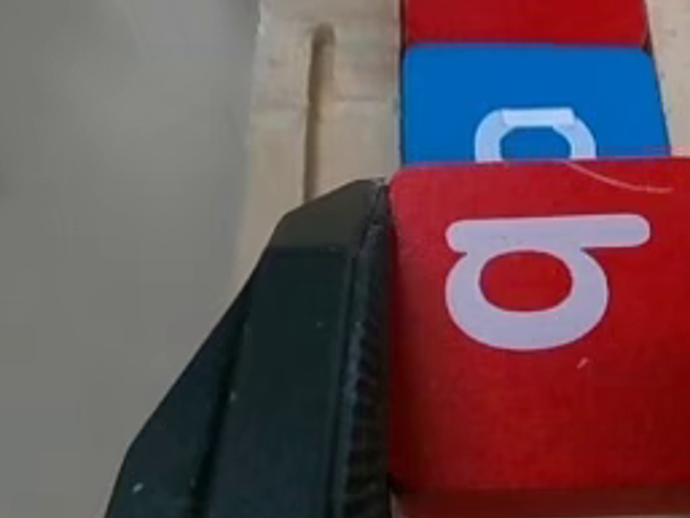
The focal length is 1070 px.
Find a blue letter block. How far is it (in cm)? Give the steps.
Location: (476, 100)
Edges: (401, 103), (659, 103)
Size in the image = 659 - 401 = 258 px
True size ≈ 3.1 cm
Depth = focal length × true size / size in the image = 1070 × 3.1 / 258 = 12.9 cm
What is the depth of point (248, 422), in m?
0.065
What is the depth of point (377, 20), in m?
0.139
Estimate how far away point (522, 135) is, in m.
0.123
